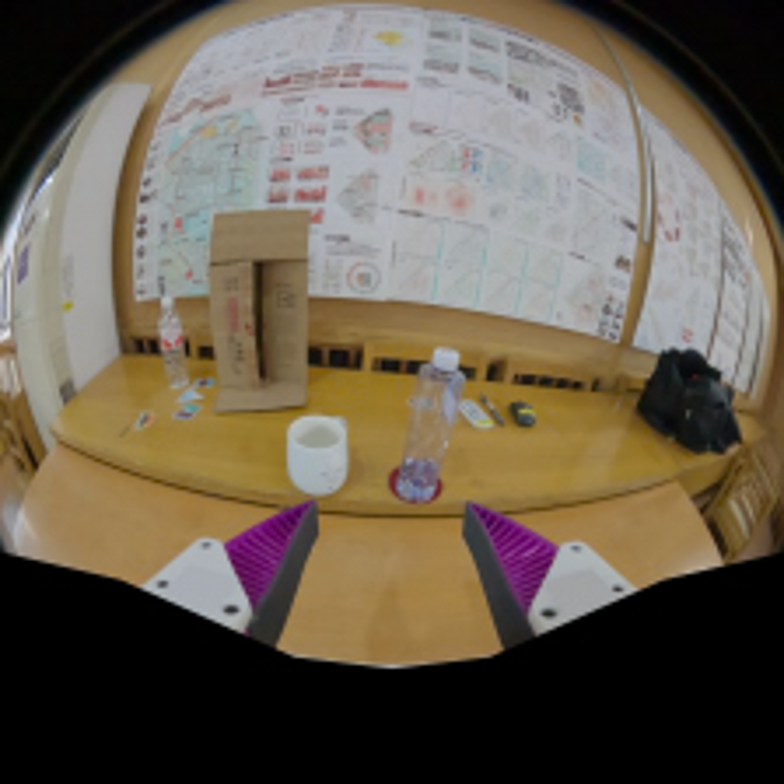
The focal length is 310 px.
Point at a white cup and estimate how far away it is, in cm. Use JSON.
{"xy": [313, 453], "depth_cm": 38.2}
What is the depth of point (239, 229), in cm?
49.3
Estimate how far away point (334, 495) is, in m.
0.44
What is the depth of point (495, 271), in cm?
75.1
